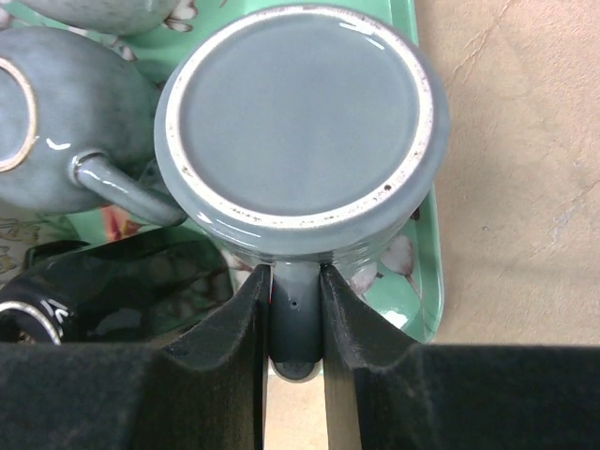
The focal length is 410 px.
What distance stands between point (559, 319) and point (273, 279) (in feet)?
0.553

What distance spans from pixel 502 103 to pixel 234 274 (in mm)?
181

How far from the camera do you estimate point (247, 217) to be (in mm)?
125

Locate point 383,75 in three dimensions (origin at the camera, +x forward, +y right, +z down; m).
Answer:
(0.136, 0.028, -0.050)

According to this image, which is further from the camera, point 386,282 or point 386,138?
point 386,282

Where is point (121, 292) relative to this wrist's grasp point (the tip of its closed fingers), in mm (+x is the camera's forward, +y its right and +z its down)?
(35, -80, 13)

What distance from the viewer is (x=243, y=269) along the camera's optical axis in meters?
0.258

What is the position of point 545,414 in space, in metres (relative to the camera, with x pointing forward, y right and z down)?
(0.031, 0.019, 0.015)

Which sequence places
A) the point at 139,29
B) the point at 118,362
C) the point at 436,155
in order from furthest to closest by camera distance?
the point at 139,29 → the point at 436,155 → the point at 118,362

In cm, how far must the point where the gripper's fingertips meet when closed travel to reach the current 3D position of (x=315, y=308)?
2.3

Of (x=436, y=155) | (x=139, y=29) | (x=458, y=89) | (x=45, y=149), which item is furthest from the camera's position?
(x=139, y=29)

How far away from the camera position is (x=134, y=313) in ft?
0.608

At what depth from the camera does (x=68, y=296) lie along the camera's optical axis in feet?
0.544

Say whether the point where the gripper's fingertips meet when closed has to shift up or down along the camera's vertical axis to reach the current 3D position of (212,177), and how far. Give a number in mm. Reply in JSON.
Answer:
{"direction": "up", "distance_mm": 33}

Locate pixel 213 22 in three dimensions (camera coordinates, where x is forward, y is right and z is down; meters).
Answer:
(0.245, -0.052, -0.122)

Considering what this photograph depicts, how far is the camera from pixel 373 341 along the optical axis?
7.9 centimetres

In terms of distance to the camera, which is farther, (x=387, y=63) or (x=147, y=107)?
(x=147, y=107)

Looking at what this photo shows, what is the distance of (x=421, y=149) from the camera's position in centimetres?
12.6

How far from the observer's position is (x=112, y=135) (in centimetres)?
19.8

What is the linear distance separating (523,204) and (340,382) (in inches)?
6.89

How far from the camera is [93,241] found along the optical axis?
0.943 ft

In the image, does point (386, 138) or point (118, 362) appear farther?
point (386, 138)

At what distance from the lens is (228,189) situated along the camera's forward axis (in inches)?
5.10

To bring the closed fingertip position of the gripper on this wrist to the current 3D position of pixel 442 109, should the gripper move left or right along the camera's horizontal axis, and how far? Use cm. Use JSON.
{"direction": "right", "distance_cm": 4.7}

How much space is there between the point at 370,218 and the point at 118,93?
0.151m

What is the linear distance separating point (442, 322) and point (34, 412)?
22.6 centimetres

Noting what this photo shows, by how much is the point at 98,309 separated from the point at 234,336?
0.115m
